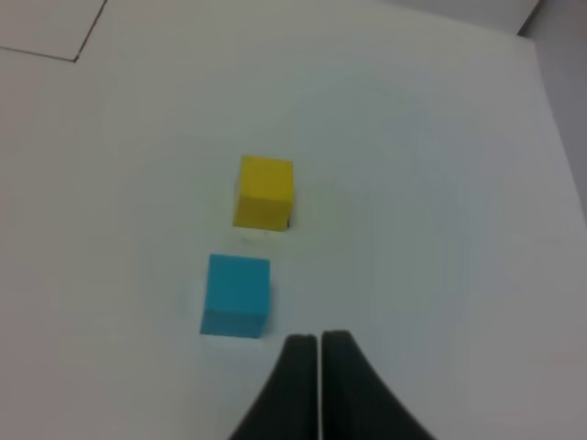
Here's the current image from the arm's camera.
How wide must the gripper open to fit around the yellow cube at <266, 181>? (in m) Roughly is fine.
0.04
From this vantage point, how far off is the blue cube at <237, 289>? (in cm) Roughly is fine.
36
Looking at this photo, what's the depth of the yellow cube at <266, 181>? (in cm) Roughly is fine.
41
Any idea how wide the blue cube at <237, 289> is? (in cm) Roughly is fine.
4
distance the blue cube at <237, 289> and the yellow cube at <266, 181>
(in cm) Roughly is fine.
9
